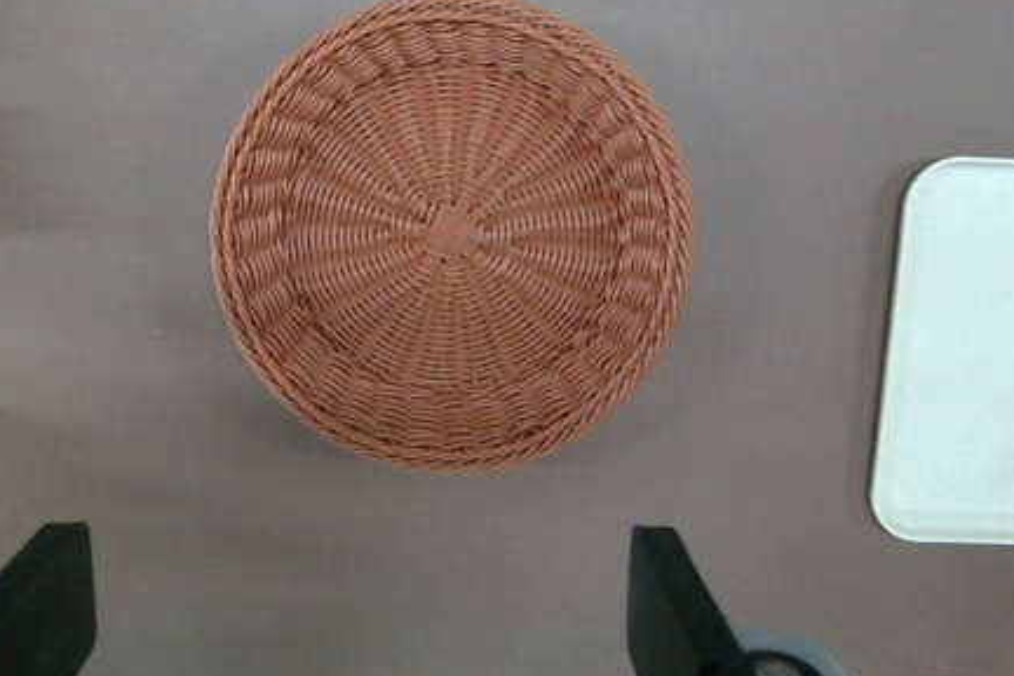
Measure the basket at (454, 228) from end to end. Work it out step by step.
Physical size ≈ 29.1 cm
Endpoints: (282, 402), (621, 63)
Apparent size = √((621 − 282)² + (402 − 63)²) = 479 px
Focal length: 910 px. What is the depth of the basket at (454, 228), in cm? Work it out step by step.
Depth = focal length × physical size ÷ apparent size = 910 × 29.1 ÷ 479 = 55.3 cm
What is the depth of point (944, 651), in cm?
64.8
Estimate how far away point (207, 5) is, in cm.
59.0
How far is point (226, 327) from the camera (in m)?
0.621
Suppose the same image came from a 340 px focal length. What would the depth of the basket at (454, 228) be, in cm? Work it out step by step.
Depth = focal length × physical size ÷ apparent size = 340 × 29.1 ÷ 479 = 20.7 cm
